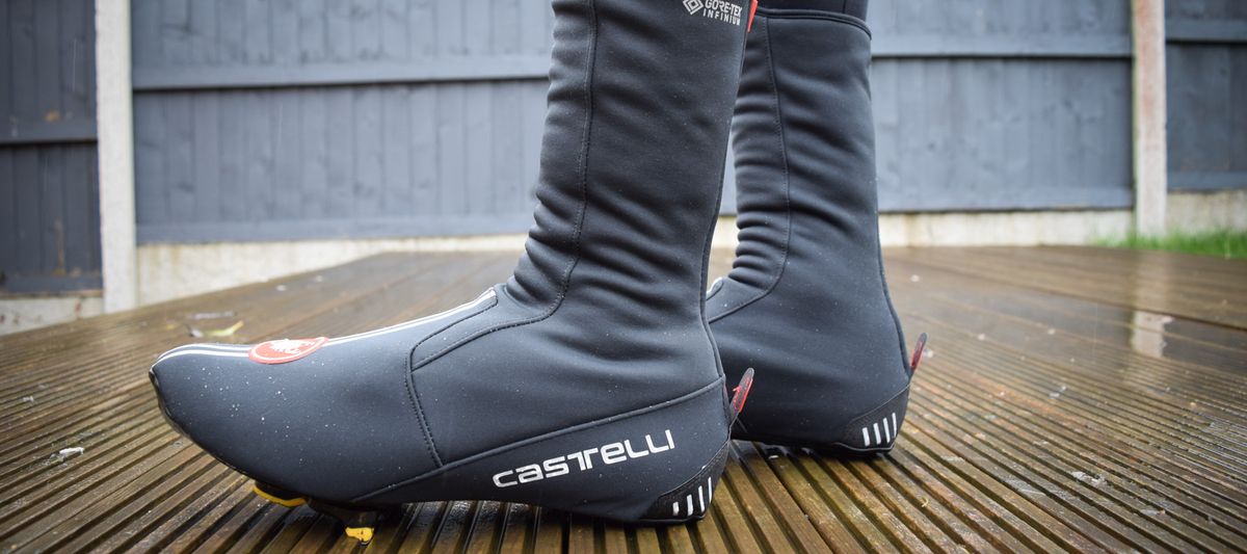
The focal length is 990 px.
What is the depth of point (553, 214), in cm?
53.0
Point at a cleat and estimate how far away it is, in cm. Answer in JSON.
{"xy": [351, 518], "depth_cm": 49.7}
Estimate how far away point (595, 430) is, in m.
0.512
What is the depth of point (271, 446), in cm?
48.5
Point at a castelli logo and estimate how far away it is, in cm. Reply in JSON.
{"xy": [285, 349], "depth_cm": 52.6}
